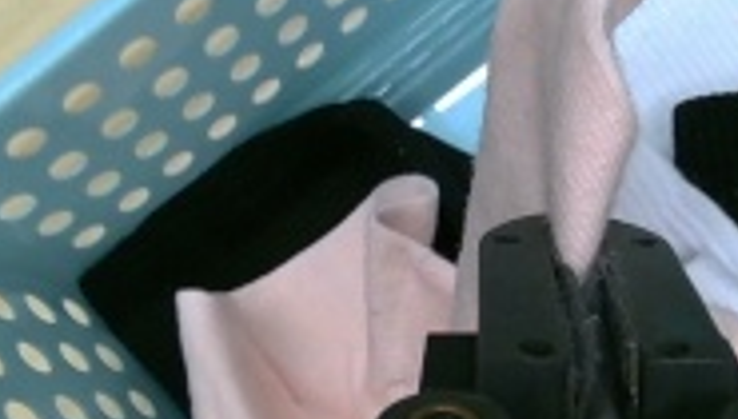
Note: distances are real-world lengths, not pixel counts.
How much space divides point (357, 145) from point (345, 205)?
1.8 cm

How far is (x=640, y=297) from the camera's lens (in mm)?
91

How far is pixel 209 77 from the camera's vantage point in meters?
0.217

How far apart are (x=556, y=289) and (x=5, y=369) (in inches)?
5.35

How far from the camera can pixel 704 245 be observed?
0.190m

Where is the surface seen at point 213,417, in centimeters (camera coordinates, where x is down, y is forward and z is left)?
(4.7, 19.9, 3.4)

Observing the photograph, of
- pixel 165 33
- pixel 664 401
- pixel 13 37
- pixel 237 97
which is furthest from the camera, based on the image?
pixel 13 37

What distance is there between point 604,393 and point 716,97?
0.141m

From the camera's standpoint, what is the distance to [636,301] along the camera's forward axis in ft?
0.296

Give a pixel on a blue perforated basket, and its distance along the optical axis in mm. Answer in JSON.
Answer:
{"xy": [45, 145], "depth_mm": 201}

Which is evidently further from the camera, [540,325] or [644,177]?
[644,177]

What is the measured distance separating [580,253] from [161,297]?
15.7cm

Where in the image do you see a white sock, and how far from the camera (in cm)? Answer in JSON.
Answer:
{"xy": [736, 9], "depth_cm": 23.2}

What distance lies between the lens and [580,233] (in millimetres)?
110

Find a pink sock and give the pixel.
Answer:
(556, 49)

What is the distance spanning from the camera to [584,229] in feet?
0.361

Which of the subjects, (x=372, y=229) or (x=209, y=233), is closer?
(x=372, y=229)

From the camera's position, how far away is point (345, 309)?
0.761ft

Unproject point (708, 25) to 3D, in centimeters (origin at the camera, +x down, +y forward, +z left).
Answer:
(-5.1, 23.3, -9.4)

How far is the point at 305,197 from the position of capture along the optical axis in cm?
24.5
